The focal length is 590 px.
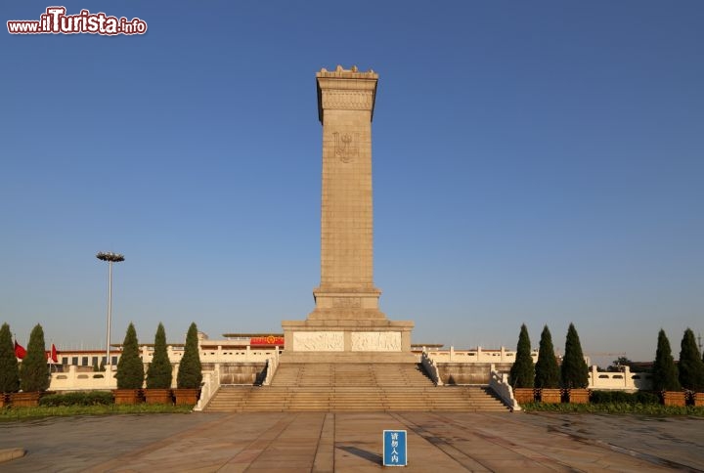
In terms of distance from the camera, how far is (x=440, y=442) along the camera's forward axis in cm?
1669

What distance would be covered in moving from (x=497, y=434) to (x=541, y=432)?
6.11ft

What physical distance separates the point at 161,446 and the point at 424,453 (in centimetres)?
738

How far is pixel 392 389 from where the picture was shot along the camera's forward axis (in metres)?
31.6

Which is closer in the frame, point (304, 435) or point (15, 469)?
point (15, 469)

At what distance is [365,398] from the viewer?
2900cm

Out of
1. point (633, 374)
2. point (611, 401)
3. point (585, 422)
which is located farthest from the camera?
point (633, 374)

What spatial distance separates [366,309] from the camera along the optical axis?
4519cm

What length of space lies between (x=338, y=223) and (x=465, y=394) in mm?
20902

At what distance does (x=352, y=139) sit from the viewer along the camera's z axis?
48.8m

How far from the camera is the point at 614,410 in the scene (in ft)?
90.9

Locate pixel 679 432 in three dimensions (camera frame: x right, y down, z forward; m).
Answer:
(11.25, 6.75, 20.38)

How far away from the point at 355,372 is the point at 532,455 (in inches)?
928

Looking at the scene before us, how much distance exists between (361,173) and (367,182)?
895 mm

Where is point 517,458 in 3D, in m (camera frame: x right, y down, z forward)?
(3.94, 5.28, 14.06)

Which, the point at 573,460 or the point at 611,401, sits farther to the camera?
the point at 611,401

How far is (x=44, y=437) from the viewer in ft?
61.9

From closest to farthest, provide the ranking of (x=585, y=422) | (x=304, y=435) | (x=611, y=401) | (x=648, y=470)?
(x=648, y=470) < (x=304, y=435) < (x=585, y=422) < (x=611, y=401)

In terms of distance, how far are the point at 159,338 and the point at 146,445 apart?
1643 centimetres

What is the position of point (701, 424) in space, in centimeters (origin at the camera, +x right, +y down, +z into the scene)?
(1361, 733, 2305)

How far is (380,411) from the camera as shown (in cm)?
2667

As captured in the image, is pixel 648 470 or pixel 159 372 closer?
pixel 648 470

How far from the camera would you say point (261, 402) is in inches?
1127
